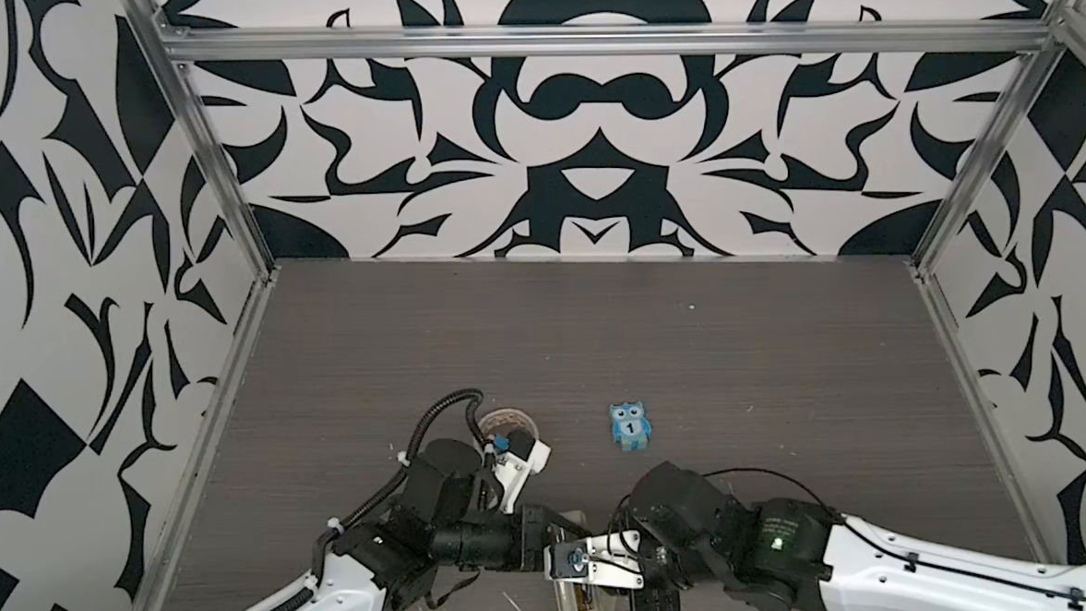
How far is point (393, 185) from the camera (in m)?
1.14
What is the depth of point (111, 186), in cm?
87.4
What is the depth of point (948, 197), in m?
1.16
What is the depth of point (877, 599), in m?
0.51
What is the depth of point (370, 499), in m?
0.67
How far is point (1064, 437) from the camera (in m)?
0.94
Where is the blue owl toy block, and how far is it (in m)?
(629, 423), 1.004 m
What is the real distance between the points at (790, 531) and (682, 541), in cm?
8.8
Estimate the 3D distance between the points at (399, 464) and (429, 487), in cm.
3.9
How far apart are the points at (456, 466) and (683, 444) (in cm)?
45.1
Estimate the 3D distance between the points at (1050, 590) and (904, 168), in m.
0.84
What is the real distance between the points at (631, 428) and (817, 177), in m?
0.53
